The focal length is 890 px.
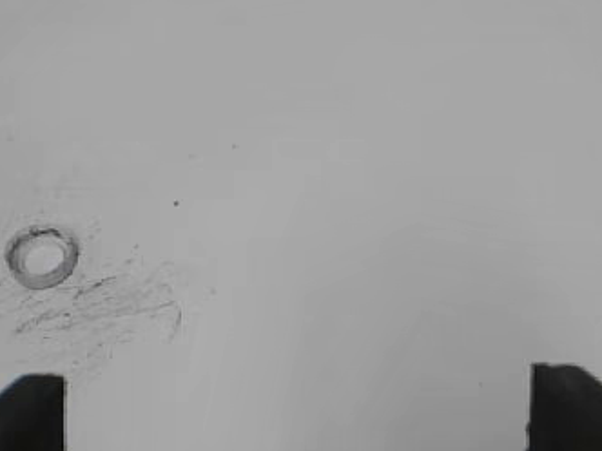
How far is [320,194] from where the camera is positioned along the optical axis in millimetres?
431

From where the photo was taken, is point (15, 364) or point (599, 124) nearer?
point (15, 364)

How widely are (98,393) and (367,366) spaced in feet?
0.373

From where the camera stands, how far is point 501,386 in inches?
14.46

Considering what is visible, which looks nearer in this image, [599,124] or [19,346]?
[19,346]

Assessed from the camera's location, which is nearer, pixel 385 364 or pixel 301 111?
pixel 385 364

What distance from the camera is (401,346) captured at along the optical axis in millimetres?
380

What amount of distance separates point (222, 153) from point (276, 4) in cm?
11.3

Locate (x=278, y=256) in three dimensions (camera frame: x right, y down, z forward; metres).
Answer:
(-0.011, 0.014, 0.411)

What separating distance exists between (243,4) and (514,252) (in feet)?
0.723

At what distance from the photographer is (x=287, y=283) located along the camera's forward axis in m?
0.402

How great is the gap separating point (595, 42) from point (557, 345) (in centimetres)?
18.9

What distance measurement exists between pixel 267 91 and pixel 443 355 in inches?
7.02

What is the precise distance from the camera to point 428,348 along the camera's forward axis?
1.243 feet

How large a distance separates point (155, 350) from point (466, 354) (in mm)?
134

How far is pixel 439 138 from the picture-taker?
448mm

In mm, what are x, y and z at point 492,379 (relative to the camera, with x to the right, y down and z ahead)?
(80, 64, 369)

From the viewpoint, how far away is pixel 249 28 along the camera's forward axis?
19.82 inches

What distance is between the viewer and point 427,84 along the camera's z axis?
0.470m

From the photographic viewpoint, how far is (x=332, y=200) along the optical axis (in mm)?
429

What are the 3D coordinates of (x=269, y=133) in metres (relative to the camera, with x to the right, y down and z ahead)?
(-0.016, -0.047, 0.457)
